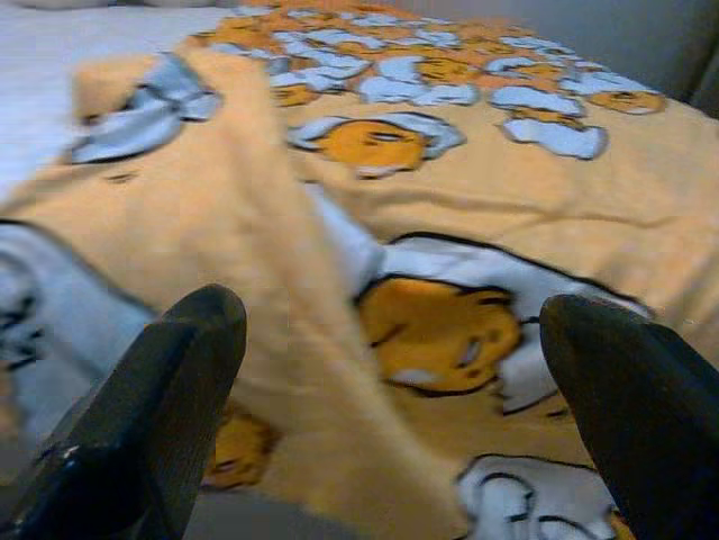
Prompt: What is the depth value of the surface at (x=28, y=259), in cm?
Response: 35.2

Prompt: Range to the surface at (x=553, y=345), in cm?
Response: 10.0

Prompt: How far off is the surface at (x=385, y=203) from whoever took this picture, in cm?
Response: 38.8

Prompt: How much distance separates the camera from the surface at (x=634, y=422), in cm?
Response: 7.4

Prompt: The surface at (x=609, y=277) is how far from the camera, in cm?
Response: 37.2

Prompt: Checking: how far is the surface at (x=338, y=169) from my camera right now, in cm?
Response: 40.0

